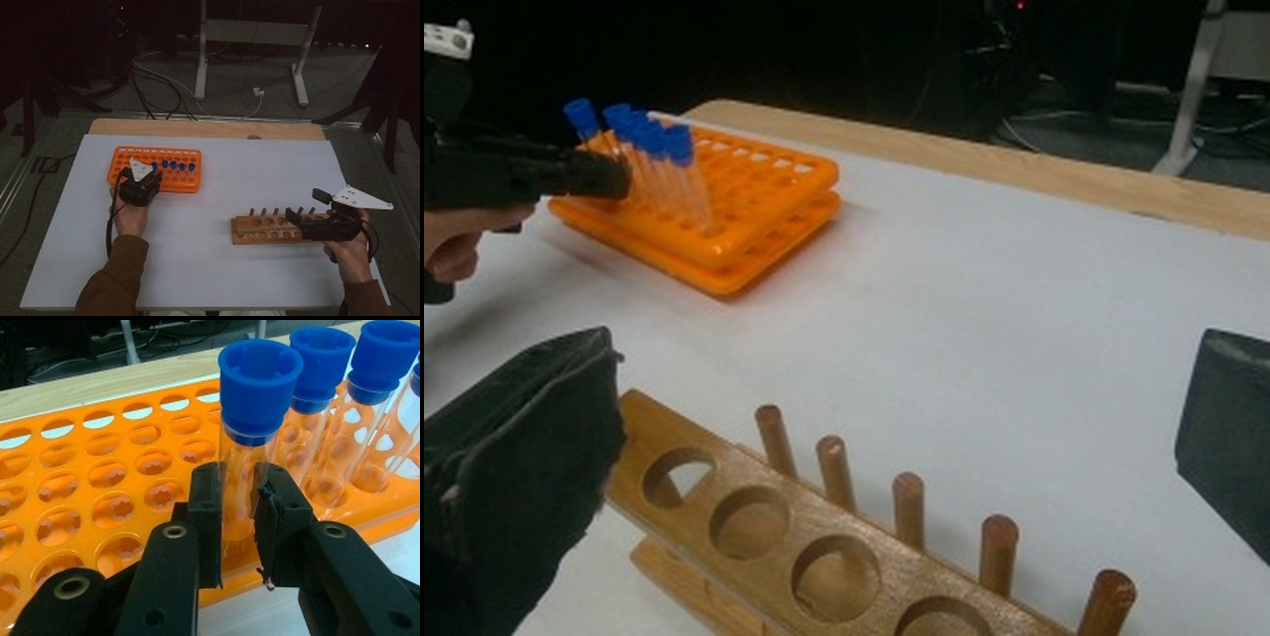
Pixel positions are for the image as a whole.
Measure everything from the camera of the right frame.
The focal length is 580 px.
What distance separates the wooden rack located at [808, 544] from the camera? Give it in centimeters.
Roughly 15.3cm.

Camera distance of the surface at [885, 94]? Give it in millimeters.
About 1590mm from the camera.

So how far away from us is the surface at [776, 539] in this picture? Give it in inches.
I'd say 6.5in.

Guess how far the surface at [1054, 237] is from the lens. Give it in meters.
That's 0.386m.

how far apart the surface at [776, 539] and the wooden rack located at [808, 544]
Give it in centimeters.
roughly 1.5cm

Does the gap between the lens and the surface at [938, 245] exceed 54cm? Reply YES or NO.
NO.

